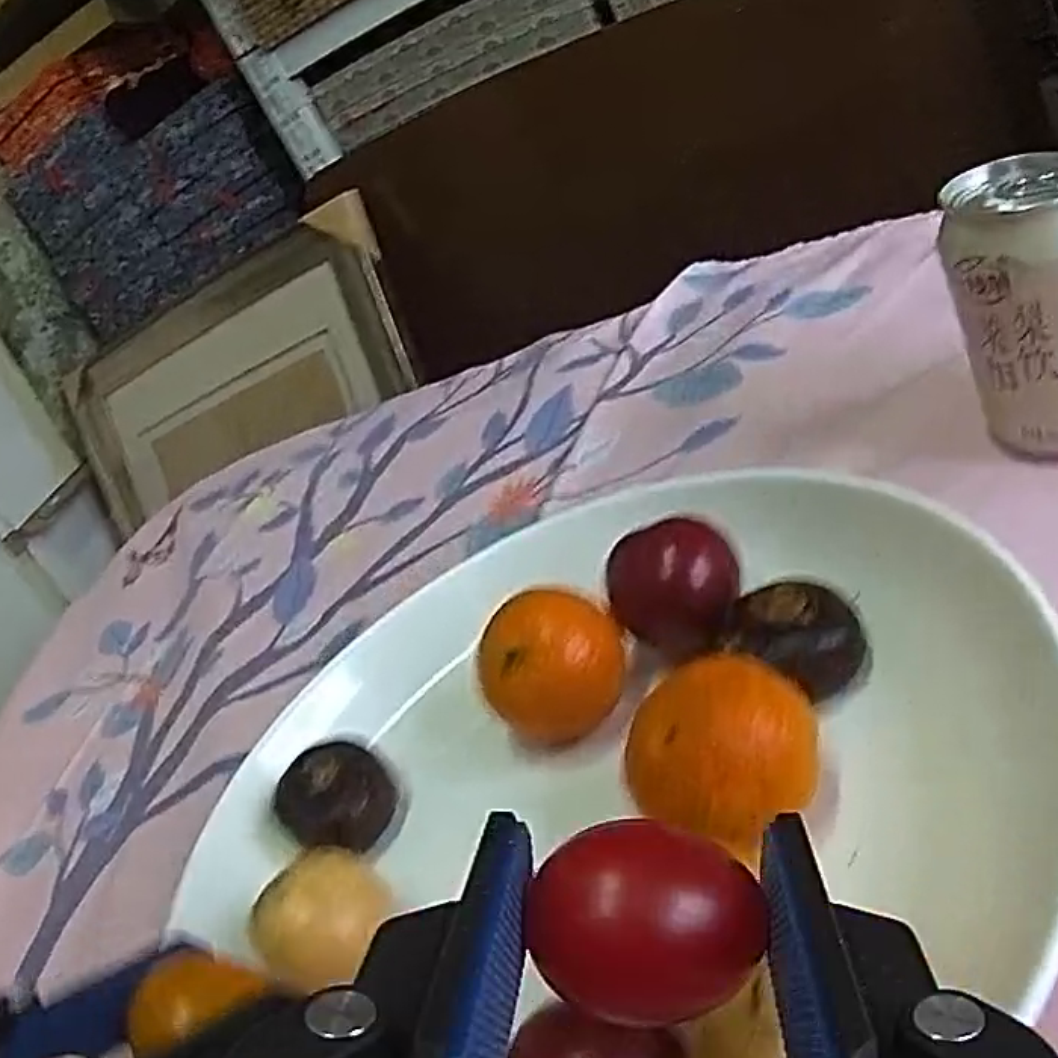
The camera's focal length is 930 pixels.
To grasp the orange at (x=553, y=649), the gripper must open about 42 mm.
The plate at (x=957, y=800) appears at a camera distance of 203 mm.
Seen from the camera, the dark fruit at (x=797, y=621) lies at a depth of 244 mm.
